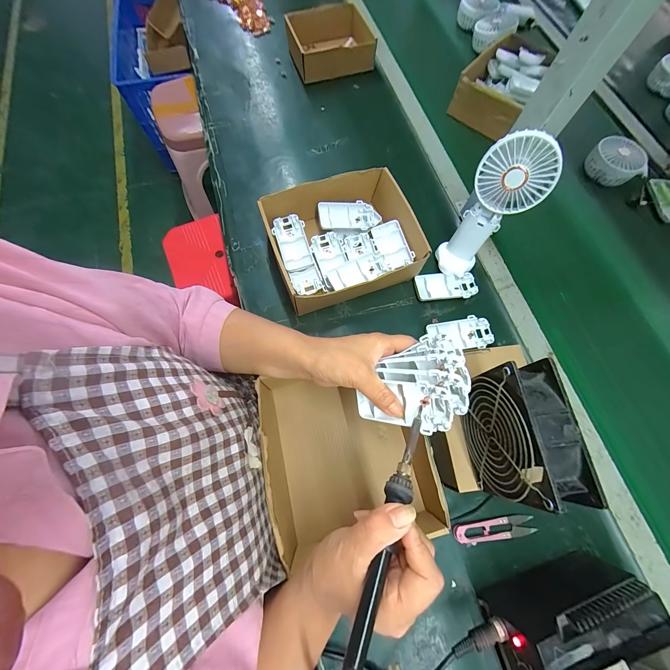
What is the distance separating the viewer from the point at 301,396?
0.40 m

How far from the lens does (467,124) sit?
0.60 metres

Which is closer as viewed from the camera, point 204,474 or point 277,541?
point 204,474

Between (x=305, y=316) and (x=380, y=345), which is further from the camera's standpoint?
(x=305, y=316)

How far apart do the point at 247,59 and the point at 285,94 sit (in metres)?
0.14

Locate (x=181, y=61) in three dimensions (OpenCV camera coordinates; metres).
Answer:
(-0.651, -1.163, 1.199)

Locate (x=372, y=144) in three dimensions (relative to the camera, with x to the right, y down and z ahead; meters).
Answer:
(0.075, -0.379, 0.563)

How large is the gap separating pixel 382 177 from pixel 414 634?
61.2 cm

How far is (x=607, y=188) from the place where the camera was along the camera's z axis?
0.55 metres

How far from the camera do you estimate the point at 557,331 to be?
64.1 centimetres

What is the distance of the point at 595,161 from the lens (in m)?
0.53

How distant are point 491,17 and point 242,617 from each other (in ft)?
3.69

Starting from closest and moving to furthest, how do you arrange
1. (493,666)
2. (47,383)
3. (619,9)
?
1. (47,383)
2. (619,9)
3. (493,666)

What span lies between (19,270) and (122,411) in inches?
4.29

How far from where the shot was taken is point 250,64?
2.055 feet

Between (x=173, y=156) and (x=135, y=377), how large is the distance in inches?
44.32

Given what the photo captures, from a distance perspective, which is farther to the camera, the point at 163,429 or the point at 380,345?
the point at 380,345

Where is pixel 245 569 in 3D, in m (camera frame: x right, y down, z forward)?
(-0.076, 0.198, 0.239)

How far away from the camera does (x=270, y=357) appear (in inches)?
12.46

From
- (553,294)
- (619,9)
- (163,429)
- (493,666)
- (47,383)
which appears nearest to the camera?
(47,383)

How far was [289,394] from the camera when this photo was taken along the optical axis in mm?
398

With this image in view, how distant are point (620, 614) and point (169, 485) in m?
0.41

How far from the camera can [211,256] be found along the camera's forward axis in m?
0.81
